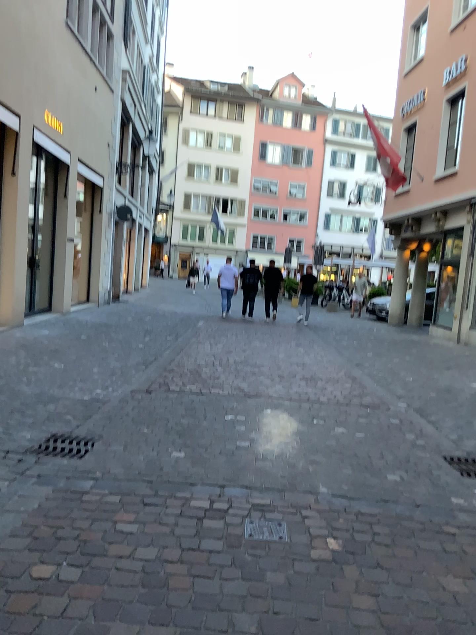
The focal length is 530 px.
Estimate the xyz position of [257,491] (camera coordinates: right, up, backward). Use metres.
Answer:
(0.12, -1.07, -3.13)

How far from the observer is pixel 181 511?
280cm

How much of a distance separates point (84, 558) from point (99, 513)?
0.45 meters

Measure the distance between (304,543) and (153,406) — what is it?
2.55 metres

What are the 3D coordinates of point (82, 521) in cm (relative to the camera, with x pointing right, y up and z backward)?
(-78, -105, -263)

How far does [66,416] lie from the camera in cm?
446

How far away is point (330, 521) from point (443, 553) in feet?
1.87

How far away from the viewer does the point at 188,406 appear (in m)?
4.86

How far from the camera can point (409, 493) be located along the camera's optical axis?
3.31 m

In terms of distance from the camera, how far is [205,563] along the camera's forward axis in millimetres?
2293

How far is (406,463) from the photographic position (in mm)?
3867

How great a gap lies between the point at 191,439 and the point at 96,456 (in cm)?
74

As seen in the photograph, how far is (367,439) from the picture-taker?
433 cm

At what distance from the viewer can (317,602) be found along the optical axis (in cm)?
205

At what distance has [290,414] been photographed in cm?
480

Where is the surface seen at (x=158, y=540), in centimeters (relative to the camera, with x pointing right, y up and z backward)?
(-37, -108, -247)
